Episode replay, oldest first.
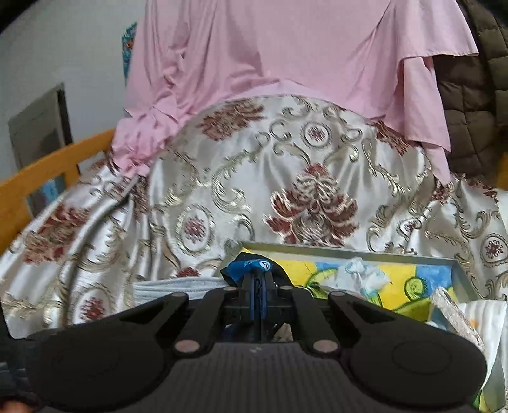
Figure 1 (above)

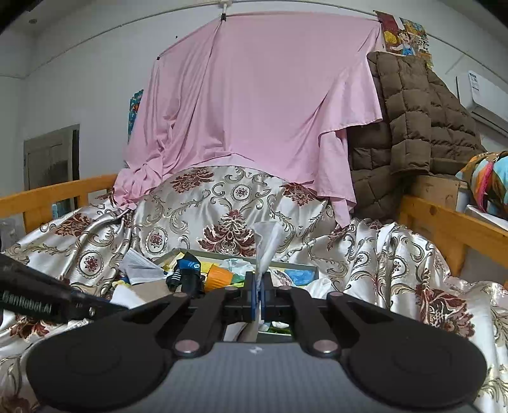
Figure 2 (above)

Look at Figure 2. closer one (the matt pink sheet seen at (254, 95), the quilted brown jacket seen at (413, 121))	The quilted brown jacket
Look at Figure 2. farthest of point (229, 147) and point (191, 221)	Point (229, 147)
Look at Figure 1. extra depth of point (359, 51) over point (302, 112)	14.1 cm
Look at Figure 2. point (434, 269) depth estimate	35.0 cm
